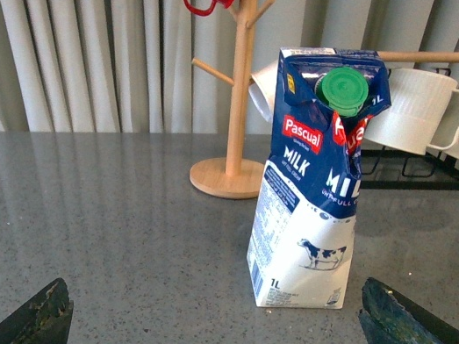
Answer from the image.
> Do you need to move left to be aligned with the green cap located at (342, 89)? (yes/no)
No.
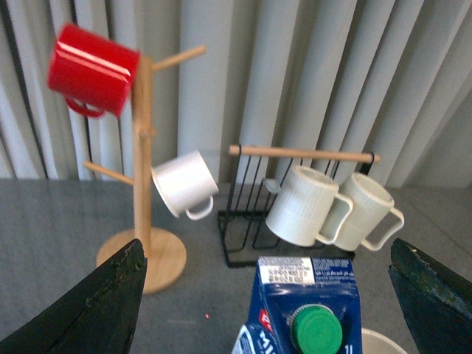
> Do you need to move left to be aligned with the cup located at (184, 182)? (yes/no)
Yes.
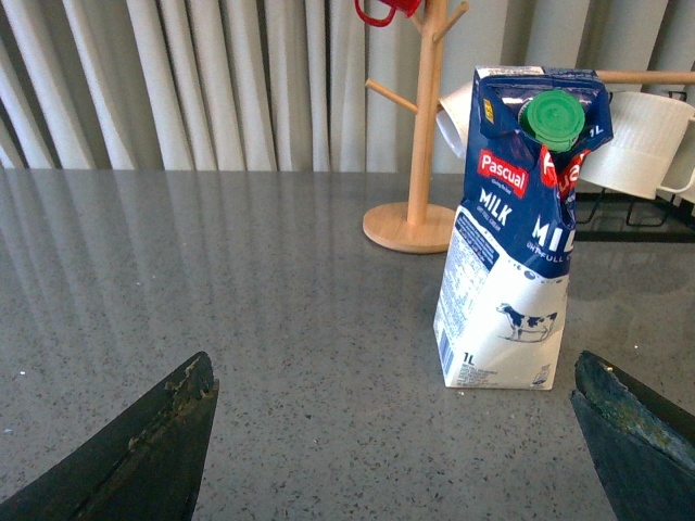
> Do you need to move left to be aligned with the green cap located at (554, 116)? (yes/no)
No.
